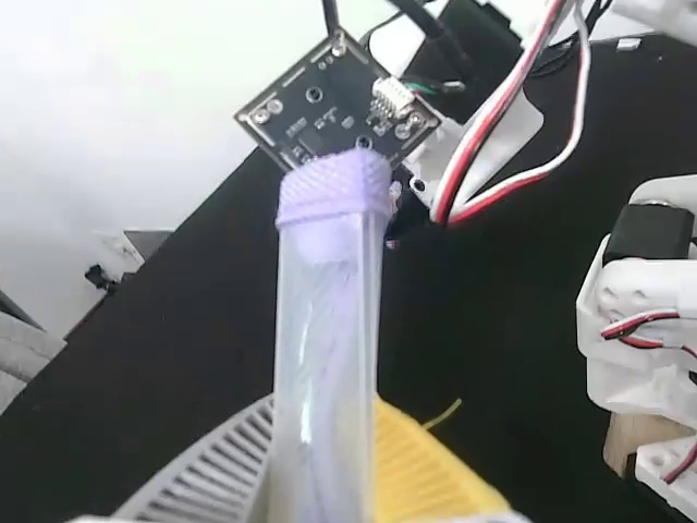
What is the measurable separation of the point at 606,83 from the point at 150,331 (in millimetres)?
523

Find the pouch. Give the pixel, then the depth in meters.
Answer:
[327,360], 0.124 meters

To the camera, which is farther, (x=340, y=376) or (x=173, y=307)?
(x=173, y=307)

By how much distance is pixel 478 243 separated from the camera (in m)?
0.409

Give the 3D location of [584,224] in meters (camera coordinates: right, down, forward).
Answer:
(0.190, -0.024, 0.382)

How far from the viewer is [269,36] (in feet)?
3.130

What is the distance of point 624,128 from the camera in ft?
1.467

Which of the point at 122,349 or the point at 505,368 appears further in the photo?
the point at 122,349

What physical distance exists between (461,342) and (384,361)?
5.6cm

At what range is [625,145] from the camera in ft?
1.412

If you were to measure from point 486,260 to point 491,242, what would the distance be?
22mm

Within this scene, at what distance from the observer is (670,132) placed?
0.422 meters

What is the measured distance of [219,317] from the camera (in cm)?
46.7

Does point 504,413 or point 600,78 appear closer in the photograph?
point 504,413

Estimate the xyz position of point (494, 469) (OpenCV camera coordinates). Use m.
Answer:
(0.088, 0.119, 0.279)

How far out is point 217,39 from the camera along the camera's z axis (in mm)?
1021

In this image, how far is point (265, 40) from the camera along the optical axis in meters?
0.965

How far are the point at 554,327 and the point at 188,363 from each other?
29.9 cm
